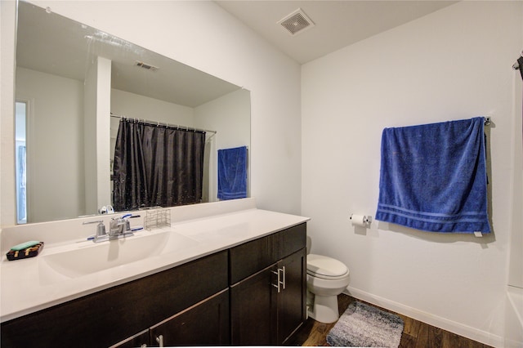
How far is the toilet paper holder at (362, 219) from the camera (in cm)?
193.0
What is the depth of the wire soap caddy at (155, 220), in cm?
125.6
